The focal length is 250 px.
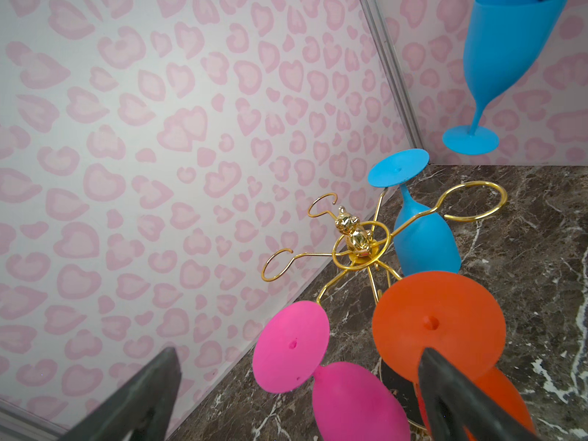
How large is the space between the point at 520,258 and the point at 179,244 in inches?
27.81

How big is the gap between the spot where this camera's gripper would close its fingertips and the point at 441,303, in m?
0.118

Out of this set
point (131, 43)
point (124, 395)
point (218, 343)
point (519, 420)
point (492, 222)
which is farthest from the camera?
point (218, 343)

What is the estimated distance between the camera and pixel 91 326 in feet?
1.766

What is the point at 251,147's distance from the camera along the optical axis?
634mm

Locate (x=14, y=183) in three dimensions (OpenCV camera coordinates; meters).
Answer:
(-0.511, -0.063, 0.456)

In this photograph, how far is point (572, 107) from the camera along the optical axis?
0.534 m

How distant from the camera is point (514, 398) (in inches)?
7.41

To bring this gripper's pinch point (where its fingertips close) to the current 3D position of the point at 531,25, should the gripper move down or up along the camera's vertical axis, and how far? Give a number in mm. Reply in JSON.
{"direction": "up", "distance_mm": 227}

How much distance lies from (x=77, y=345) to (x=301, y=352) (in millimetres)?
595

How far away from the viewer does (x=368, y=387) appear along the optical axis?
0.772 ft

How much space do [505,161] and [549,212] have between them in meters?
0.285

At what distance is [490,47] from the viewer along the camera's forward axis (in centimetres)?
26.1

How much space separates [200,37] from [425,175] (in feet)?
2.352

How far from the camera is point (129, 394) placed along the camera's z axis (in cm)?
7.1

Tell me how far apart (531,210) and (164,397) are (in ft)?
2.257

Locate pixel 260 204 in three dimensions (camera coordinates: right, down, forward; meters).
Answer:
(-0.091, -0.041, 0.666)

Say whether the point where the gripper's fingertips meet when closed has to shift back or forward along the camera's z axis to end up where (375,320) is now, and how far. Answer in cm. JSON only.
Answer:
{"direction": "forward", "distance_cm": 8.2}

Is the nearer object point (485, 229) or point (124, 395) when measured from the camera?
point (124, 395)

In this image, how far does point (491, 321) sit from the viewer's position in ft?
0.451

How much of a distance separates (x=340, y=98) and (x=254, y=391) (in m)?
0.752

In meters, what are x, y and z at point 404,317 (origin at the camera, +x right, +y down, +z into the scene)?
(0.075, 0.062, 0.167)

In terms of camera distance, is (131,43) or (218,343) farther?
(218,343)

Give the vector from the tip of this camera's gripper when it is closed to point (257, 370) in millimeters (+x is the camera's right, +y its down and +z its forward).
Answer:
(-30, 65, 111)

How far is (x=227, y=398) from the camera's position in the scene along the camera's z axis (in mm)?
597

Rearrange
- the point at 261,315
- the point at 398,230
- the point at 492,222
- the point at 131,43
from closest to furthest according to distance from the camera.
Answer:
the point at 398,230
the point at 131,43
the point at 492,222
the point at 261,315

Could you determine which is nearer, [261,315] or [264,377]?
[264,377]
